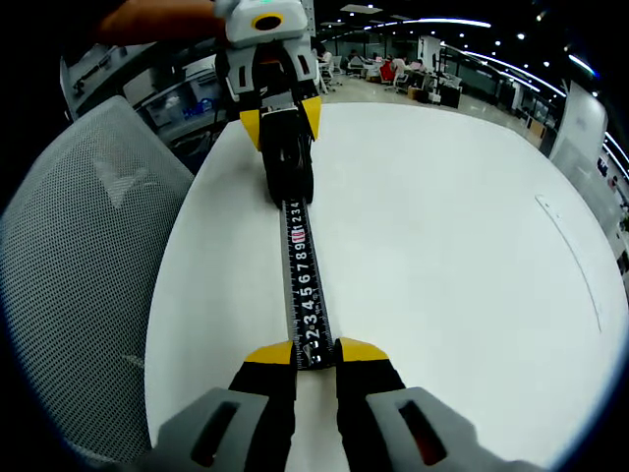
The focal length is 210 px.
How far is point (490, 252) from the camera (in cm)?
15.7
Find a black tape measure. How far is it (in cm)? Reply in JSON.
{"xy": [313, 339], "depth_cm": 11.1}
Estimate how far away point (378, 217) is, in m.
0.193
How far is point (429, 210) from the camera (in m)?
0.196
